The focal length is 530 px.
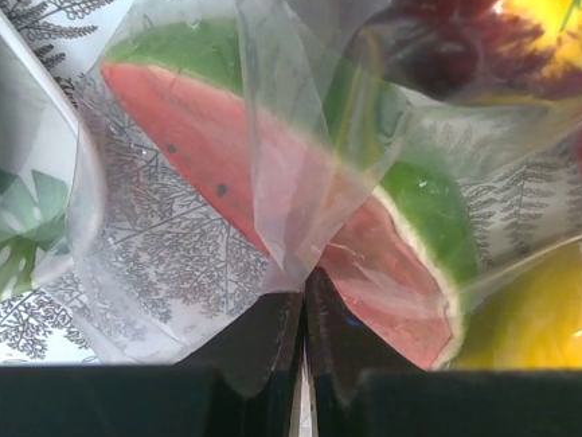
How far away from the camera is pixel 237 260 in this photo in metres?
0.183

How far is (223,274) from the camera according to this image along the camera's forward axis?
18.7 cm

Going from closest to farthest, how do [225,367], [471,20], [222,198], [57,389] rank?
[57,389], [225,367], [471,20], [222,198]

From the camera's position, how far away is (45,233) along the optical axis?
16.7cm

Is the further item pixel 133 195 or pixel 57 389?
pixel 133 195

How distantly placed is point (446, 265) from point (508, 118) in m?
0.043

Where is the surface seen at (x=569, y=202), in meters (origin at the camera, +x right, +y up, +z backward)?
(0.090, 0.005, -0.167)

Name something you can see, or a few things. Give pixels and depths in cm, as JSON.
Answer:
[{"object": "watermelon slice", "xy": [226, 152], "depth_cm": 13.0}]

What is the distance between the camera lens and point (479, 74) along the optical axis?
122 mm

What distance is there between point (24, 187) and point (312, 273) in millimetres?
93

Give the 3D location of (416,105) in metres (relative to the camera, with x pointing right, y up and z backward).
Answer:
(0.032, 0.029, -0.135)

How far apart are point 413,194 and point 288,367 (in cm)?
6.3

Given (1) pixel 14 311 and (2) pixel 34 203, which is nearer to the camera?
(2) pixel 34 203

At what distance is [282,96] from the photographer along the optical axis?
0.405 feet

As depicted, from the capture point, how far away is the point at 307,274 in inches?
5.15

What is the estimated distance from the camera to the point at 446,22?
0.119m

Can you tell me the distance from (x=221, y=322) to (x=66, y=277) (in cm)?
5.7

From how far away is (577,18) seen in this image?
0.113 metres
